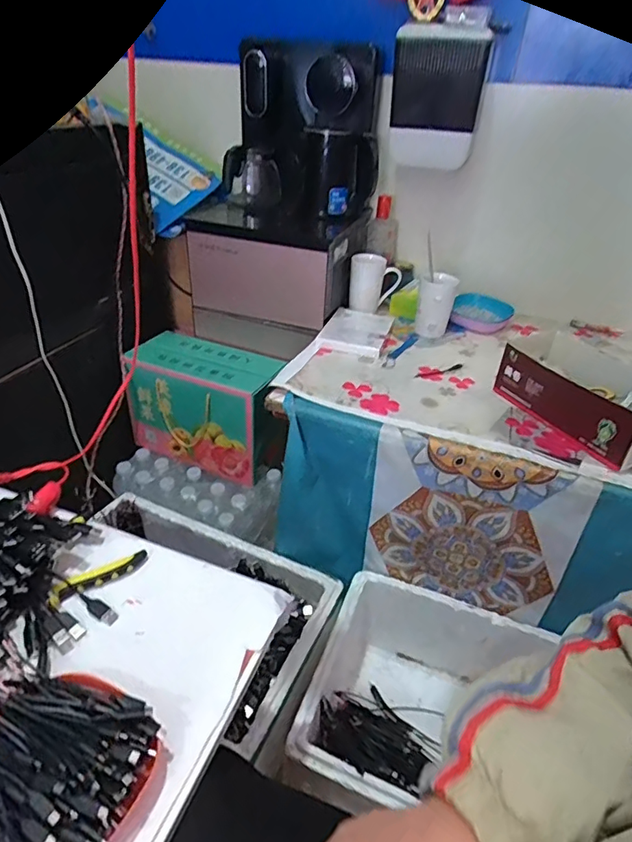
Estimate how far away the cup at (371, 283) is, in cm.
116.7
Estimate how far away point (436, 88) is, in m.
0.969
